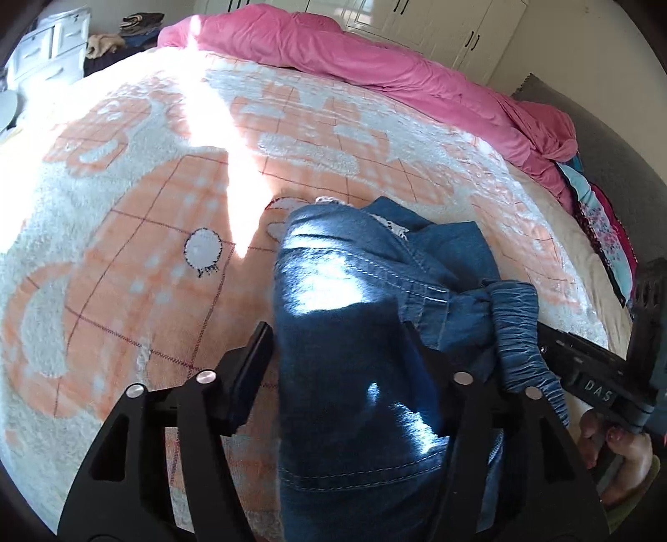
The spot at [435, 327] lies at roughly 0.112m from the camera.
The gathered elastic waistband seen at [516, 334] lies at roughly 0.104m from the camera.
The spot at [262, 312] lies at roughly 0.133m from the camera.
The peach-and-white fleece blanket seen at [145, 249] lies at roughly 0.129m from the camera.
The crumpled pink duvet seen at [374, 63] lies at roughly 0.521m from the camera.
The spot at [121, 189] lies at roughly 0.146m from the camera.
